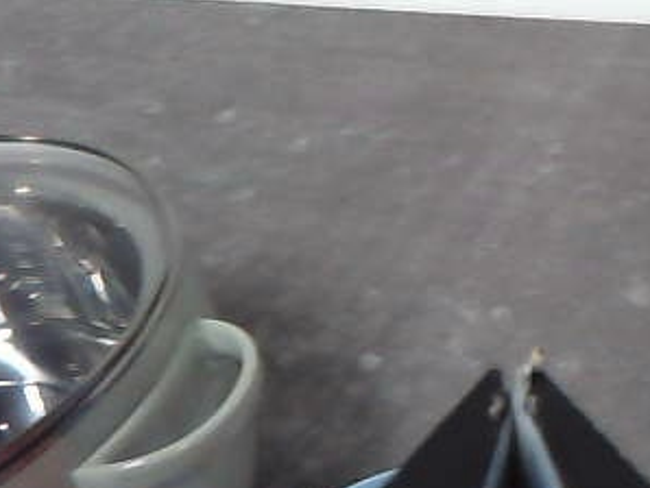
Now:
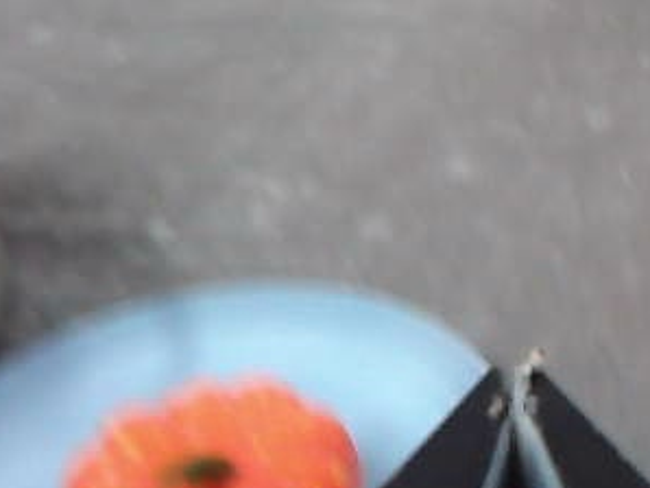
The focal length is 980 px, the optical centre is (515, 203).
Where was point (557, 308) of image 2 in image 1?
out of view
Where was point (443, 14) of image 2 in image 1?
[604, 96]
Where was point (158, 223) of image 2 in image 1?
[366, 352]
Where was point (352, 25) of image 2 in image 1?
[517, 109]
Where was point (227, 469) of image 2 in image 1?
out of view
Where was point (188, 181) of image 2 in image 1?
[387, 300]
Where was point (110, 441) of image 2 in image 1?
out of view
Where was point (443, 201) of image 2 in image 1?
[628, 331]
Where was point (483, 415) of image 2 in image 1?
on the gripper
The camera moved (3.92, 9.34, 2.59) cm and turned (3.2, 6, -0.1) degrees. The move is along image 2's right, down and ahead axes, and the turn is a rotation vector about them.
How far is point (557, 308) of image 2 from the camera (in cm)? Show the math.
Same point in image 1: out of view, so can't triangulate
Estimated depth ≈ 39.6 cm
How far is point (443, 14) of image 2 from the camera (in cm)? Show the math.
Same point in image 1: (604, 96)
Lens distortion: small
With the camera's turn undone = (604, 96) rotated by (-3.2, -6, 0.1) degrees = (501, 152)
Parallax in y = 152 − 14 = 138 px
Pixels from centre = 152 − 203 = -51 px
Depth = (focal length × move down − pixels from centre × move ahead) / parallax = (980 × 9.34 − (-51) × 2.59) / 138 = (9153.2 − (-132.09)) / 138 = 9285.29 / 138 = 67.3 cm
